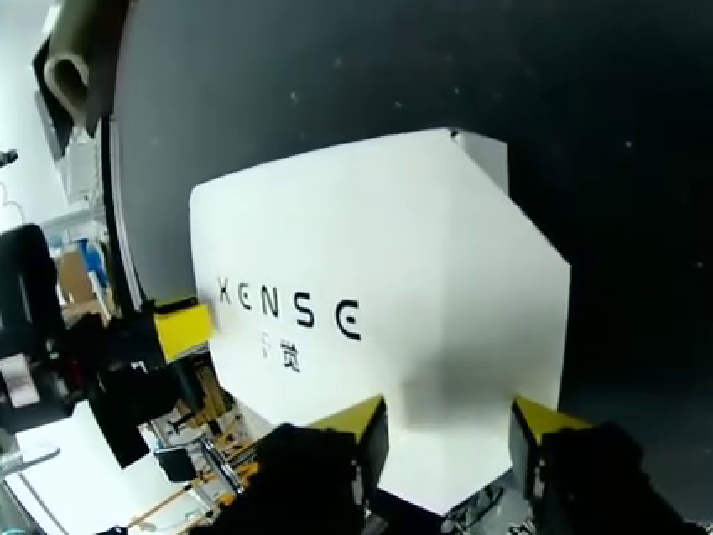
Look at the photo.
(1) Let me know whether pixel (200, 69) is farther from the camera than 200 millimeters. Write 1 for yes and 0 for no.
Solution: 1
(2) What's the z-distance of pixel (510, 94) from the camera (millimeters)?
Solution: 112 millimeters.
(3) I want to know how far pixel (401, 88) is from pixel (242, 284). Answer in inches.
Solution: 5 inches.
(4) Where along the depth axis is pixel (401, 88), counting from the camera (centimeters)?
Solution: 14 centimeters.
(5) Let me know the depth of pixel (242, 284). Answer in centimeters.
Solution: 20 centimeters.
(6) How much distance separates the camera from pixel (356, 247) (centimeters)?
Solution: 13 centimeters.
